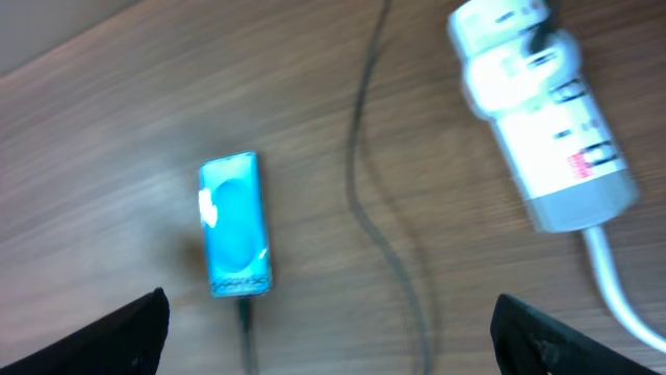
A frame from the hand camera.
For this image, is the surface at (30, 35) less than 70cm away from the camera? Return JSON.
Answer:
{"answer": true}
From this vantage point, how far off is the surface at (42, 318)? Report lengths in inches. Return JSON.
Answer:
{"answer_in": 16.9}
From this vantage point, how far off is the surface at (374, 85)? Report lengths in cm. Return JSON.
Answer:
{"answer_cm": 33.2}
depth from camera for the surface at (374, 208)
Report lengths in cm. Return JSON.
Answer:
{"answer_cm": 32.0}
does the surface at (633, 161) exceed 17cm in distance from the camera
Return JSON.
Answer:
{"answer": true}
